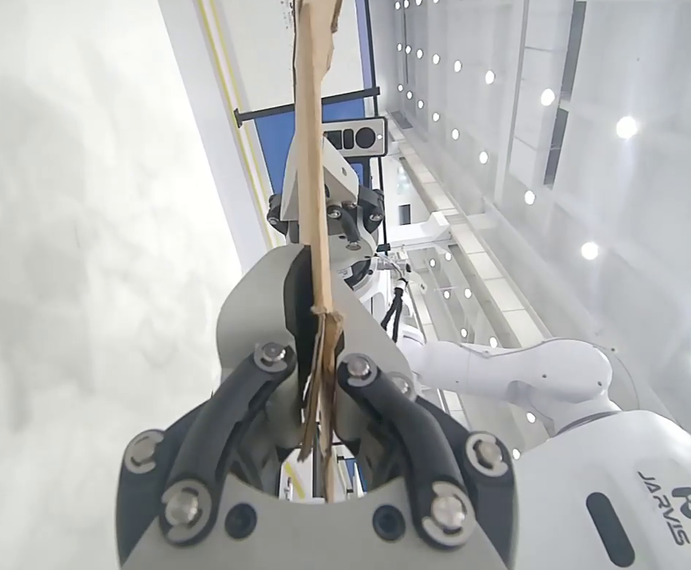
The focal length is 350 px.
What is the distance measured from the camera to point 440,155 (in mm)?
7044

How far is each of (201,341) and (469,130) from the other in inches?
267.78

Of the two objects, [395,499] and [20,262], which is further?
[20,262]

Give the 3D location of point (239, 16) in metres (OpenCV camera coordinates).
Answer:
(-0.761, -1.942, 2.346)

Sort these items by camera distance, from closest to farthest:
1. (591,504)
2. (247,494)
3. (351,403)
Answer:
(247,494) < (351,403) < (591,504)

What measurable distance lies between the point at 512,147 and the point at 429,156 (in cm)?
213.6

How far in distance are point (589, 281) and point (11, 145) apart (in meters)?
5.416

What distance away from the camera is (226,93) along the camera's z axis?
2643 millimetres

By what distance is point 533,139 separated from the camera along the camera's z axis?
195.55 inches

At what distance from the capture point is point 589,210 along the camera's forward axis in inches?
171.06

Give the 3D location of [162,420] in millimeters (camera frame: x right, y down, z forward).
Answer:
(-194, 145, 354)

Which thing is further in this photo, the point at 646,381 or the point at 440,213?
the point at 440,213

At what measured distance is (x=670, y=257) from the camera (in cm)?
353.8

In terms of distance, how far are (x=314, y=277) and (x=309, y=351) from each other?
24 mm

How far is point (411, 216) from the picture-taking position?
22.732ft

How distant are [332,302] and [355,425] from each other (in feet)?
0.123

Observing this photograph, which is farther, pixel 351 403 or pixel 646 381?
pixel 646 381

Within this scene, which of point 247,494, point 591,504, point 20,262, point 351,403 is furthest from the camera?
point 591,504

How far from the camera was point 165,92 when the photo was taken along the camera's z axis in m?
0.427

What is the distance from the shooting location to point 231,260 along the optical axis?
639 millimetres

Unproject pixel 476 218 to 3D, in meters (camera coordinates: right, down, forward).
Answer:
(2.322, -1.186, 6.300)

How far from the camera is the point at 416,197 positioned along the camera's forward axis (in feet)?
22.942

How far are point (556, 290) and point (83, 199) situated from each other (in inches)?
218.63
